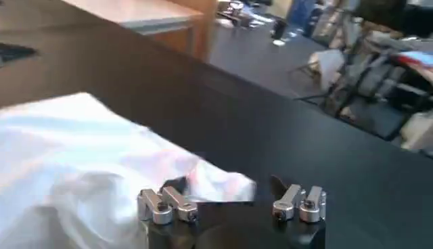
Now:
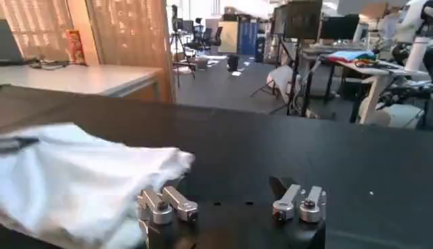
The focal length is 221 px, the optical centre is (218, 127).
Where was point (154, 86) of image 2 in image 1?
[189, 32]
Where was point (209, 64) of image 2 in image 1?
[252, 24]
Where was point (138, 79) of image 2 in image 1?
[171, 19]
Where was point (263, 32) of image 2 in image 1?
[322, 3]
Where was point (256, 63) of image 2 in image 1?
[303, 37]
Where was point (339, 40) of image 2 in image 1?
[412, 37]
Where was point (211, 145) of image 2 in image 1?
[240, 144]
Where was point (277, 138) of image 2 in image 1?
[334, 159]
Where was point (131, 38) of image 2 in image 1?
out of view
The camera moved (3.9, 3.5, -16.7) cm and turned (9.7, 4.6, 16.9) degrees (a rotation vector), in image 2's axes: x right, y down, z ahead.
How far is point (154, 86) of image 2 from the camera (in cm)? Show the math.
Same point in image 1: (189, 32)
Lens distortion: small
Corrected for the turn = (189, 32) rotated by (-9.7, -4.6, -16.9) degrees = (153, 86)
Shift in x = 153 - 154 = -1 px, too small to triangulate
Depth ≈ 134.6 cm
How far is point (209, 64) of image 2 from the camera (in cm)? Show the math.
Same point in image 1: (252, 24)
Lens distortion: small
Corrected for the turn = (252, 24) rotated by (-9.7, -4.6, -16.9) degrees = (209, 64)
Shift in x = 209 - 209 = 0 px, too small to triangulate
Depth ≈ 602.0 cm
